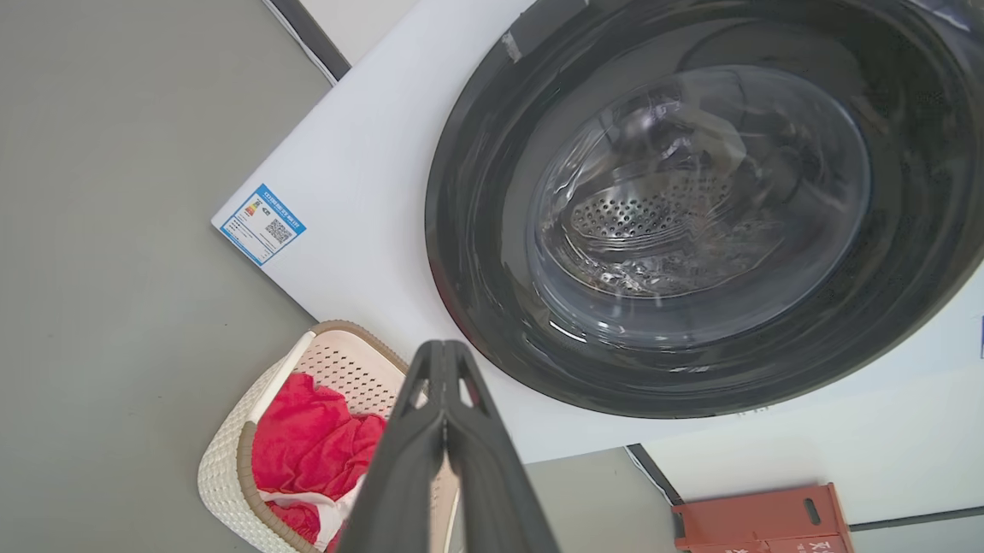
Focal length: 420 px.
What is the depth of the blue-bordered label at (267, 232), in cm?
49.2
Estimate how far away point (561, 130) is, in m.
0.370
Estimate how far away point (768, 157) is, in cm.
36.6
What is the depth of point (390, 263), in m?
0.501
